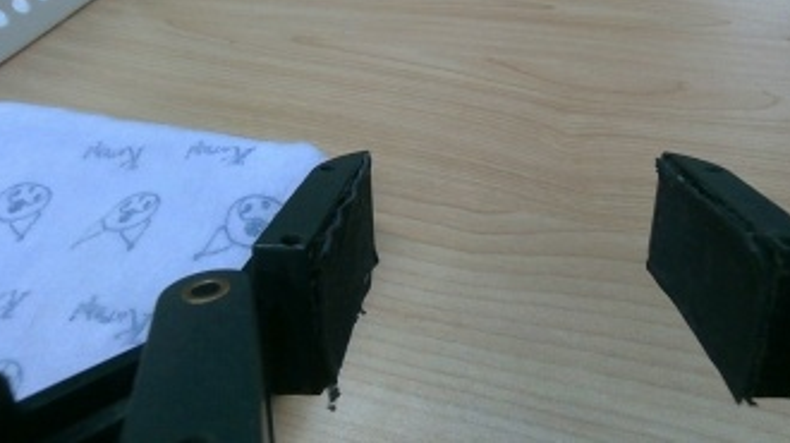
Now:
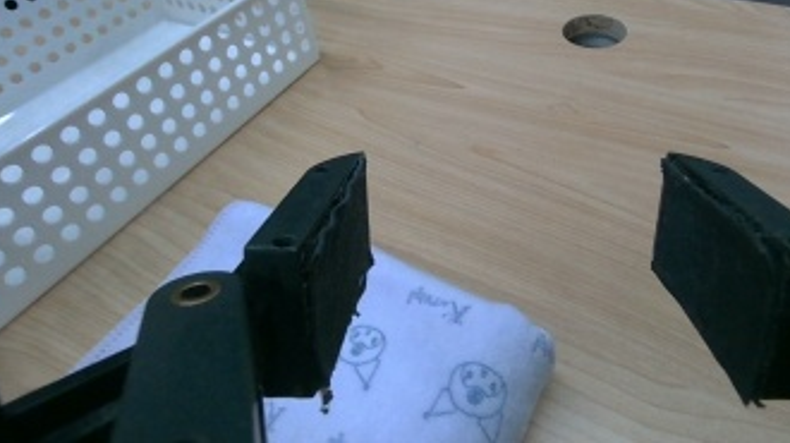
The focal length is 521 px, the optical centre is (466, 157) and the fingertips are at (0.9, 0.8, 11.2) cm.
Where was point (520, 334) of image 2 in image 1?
[311, 163]
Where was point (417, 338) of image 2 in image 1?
[193, 188]
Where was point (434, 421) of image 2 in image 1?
[206, 259]
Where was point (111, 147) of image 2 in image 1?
out of view
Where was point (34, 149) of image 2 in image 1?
out of view
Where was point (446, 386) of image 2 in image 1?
[222, 225]
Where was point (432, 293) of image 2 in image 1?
[212, 144]
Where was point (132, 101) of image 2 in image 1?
out of view
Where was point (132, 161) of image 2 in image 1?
out of view
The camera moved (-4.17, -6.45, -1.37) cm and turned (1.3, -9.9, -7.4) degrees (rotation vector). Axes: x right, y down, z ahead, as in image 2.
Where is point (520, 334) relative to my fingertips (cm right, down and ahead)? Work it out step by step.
Same point in image 1: (311, 163)
Lens distortion: small
With the camera's turn undone = (311, 163) rotated by (-1.3, 9.9, 7.4) degrees = (405, 161)
Disparity in y = 161 − 334 = -173 px
Pixels from centre = 161 − 157 = 4 px
Depth = (focal length × move down − pixels from centre × move ahead) ÷ disparity = (521 × (-6.45) − 4 × (-1.37)) ÷ (-173) = (-3360.45 − (-5.48)) ÷ (-173) = -3354.97 ÷ (-173) = 19.4 cm
Right of the camera = (x − centre x) × depth ÷ focal length = (520 − 466) × 19.4 ÷ 521 = 2.0 cm
Down from the camera = (y − centre y) × depth ÷ focal length = (334 − 157) × 19.4 ÷ 521 = 6.6 cm
From the fingertips = (right, down, depth) − fingertips = (2.0, 6.6, 19.4) − (0.9, 0.8, 11.2) = (1.1, 5.8, 8.2) cm
Between the fingers? no
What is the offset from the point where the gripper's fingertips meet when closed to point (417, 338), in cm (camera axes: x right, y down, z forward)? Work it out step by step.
Same point in image 1: (193, 188)
Lens distortion: small
With the camera's turn undone = (193, 188) rotated by (-1.3, 9.9, 7.4) degrees = (297, 170)
Disparity in y = 170 − 338 = -168 px
Pixels from centre = 170 − 157 = 13 px
Depth = (focal length × move down − pixels from centre × move ahead) ÷ disparity = (521 × (-6.45) − 13 × (-1.37)) ÷ (-168) = (-3360.45 − (-17.81)) ÷ (-168) = -3342.64 ÷ (-168) = 19.9 cm
Right of the camera = (x − centre x) × depth ÷ focal length = (417 − 466) × 19.9 ÷ 521 = -1.9 cm
Down from the camera = (y − centre y) × depth ÷ focal length = (338 − 157) × 19.9 ÷ 521 = 6.9 cm
From the fingertips = (right, down, depth) − fingertips = (-1.9, 6.9, 19.9) − (0.9, 0.8, 11.2) = (-2.8, 6.1, 8.7) cm
Between the fingers? no
